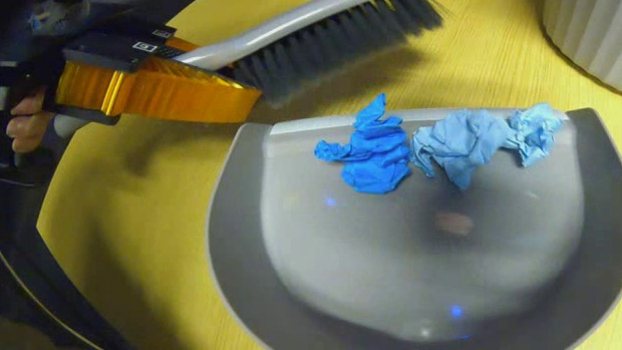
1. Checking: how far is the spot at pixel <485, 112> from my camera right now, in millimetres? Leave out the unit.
148
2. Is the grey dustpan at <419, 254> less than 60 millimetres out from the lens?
no
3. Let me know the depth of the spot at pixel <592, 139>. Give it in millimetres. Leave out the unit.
116
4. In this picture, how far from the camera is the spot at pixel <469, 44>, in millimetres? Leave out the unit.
209
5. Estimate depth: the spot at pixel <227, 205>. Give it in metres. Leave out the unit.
0.167
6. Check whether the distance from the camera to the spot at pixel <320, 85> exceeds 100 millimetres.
yes
